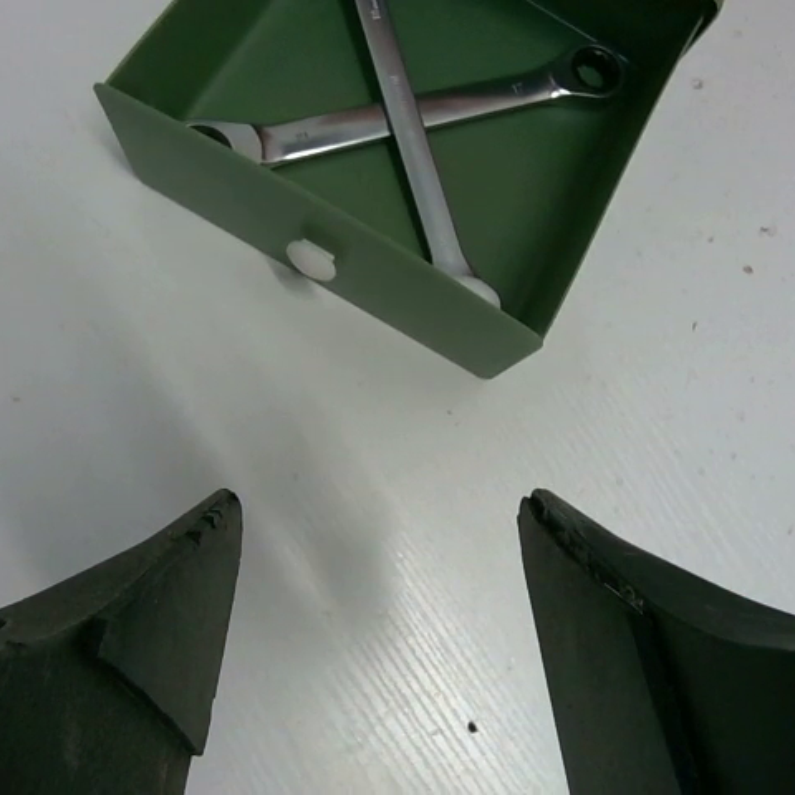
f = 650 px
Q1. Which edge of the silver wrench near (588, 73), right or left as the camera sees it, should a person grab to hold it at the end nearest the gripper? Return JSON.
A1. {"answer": "left"}

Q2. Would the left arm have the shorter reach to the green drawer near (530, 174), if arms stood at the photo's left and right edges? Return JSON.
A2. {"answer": "no"}

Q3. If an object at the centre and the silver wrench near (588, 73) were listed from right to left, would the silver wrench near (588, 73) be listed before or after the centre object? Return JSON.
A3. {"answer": "before"}

